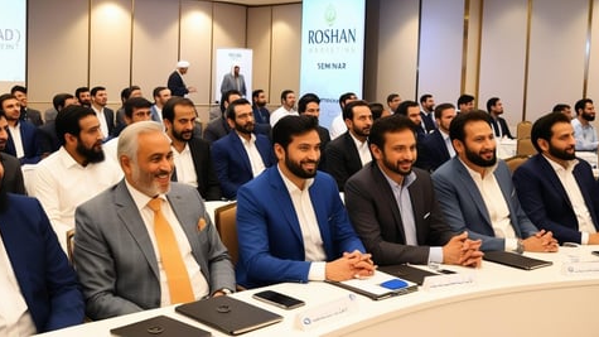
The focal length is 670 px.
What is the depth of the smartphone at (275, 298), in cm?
232.0
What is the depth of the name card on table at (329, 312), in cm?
213.3
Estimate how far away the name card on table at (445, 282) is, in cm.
254.7
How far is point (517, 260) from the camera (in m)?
2.989
